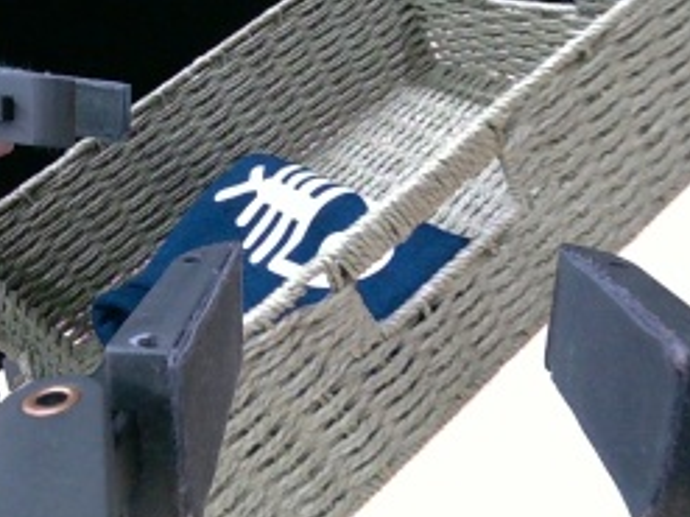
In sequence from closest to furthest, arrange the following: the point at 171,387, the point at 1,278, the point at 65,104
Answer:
the point at 171,387 → the point at 65,104 → the point at 1,278

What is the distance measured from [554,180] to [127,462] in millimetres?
237

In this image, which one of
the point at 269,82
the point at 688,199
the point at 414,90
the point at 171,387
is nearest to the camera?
the point at 171,387

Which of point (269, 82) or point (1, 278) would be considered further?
point (269, 82)

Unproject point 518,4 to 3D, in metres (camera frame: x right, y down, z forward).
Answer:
(0.116, -0.171, 0.403)

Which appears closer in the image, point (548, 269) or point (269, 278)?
point (548, 269)

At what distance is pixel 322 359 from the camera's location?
23.1cm

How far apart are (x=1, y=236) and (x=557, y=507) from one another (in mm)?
359

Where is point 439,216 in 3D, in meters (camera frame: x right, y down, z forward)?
(0.060, -0.027, 0.386)

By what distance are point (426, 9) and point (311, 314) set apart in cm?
35.0

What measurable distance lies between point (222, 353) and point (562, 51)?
214 mm

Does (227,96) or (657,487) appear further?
(227,96)

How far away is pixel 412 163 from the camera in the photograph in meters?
0.44

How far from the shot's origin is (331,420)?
0.809 feet

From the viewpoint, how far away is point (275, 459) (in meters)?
0.24

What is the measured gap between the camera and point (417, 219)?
0.23 m

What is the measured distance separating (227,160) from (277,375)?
0.873 ft

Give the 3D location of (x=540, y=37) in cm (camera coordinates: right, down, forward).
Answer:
(13.2, -14.9, 40.5)

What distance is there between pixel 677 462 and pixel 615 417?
1.1cm

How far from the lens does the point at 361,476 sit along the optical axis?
0.27 m

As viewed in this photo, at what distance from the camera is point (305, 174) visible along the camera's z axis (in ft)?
1.25

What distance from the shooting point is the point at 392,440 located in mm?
269

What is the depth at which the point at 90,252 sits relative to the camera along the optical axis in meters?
0.43
